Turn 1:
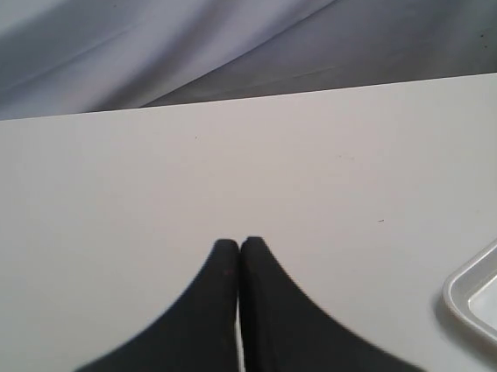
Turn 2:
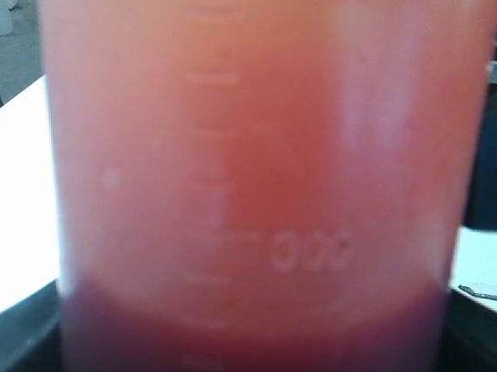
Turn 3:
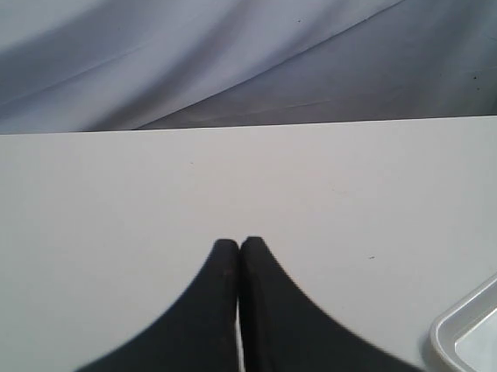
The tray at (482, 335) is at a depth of 33.8 cm.
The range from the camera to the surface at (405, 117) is 128.6 cm.
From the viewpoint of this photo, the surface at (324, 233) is 45.2 cm away.
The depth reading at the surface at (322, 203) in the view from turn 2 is 6.3 cm.
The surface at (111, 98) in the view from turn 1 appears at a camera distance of 104.7 cm.
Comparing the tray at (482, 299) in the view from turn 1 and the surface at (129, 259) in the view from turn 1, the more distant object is the surface at (129, 259) in the view from turn 1.
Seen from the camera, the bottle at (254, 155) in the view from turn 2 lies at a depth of 6.1 cm.
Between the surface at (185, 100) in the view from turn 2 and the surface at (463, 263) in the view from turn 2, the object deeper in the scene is the surface at (463, 263) in the view from turn 2.
